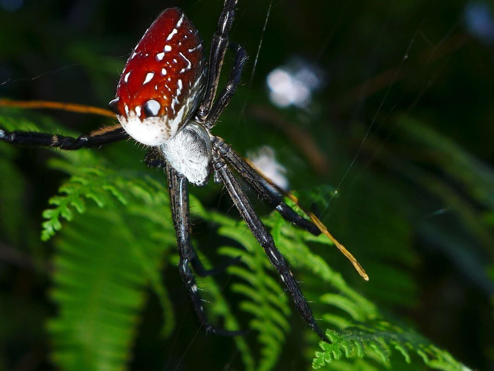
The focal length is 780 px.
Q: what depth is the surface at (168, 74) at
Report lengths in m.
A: 0.081 m from the camera.
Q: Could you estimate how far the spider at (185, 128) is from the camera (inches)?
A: I'd estimate 3.4 in.
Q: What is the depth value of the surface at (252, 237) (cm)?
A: That's 8.7 cm.
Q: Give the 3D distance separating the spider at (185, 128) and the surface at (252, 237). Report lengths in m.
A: Looks like 0.014 m.
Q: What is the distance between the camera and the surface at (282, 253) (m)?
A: Somewhere near 0.085 m.
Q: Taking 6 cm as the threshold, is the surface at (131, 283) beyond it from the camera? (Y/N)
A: Y
